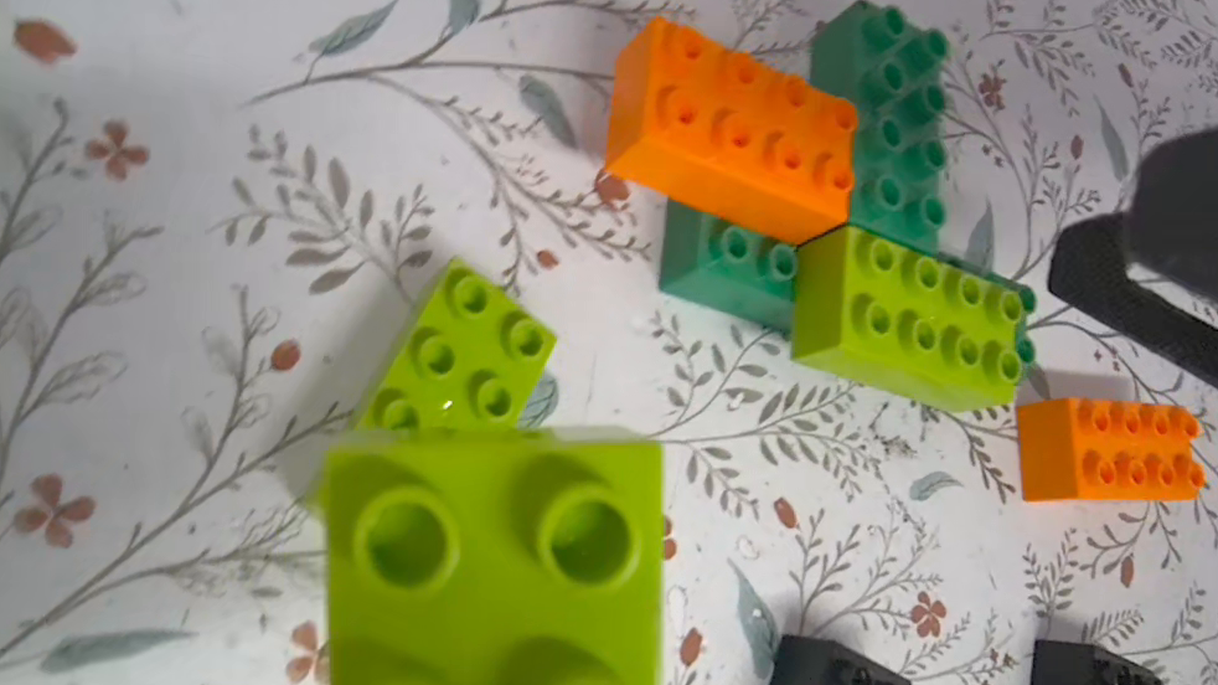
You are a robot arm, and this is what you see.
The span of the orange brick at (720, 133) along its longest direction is 7 centimetres.
